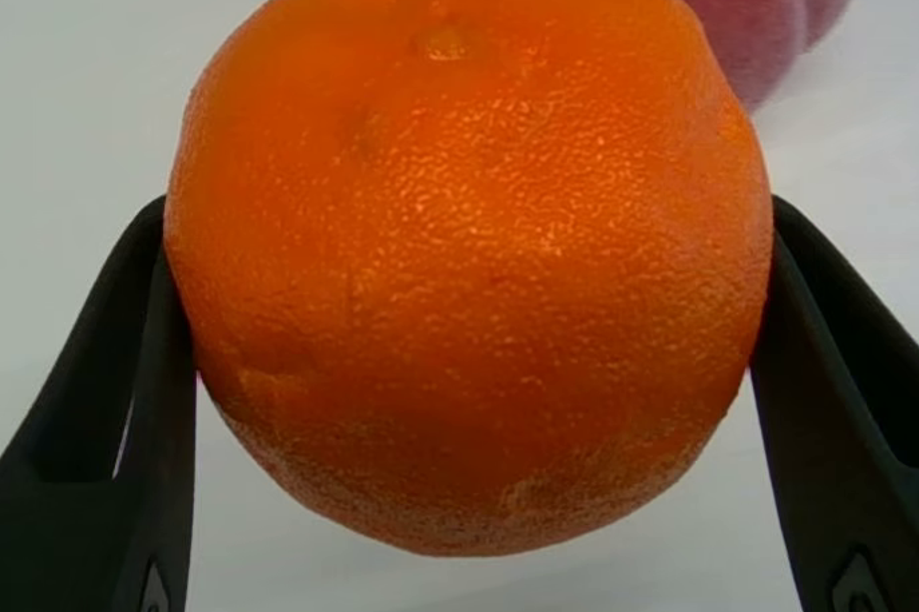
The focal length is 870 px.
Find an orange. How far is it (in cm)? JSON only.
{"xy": [467, 238], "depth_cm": 7.8}
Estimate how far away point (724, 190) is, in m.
0.088
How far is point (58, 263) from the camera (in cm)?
26.2
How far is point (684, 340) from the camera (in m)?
0.084
